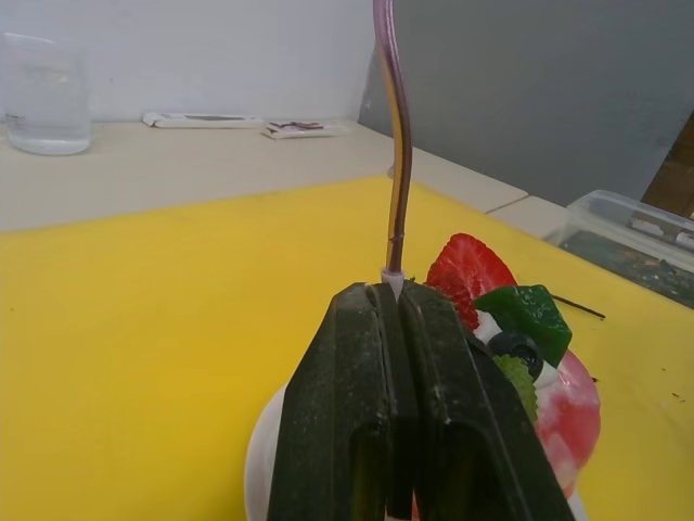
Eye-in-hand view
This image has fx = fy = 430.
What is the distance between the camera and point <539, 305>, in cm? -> I'd say 12 centimetres.
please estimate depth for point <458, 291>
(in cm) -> Point <458, 291> sits about 12 centimetres away.
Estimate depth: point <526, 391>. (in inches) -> 4 inches from the camera.
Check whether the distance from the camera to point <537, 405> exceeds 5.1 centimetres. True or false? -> True.
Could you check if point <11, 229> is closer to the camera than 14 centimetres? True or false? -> False.
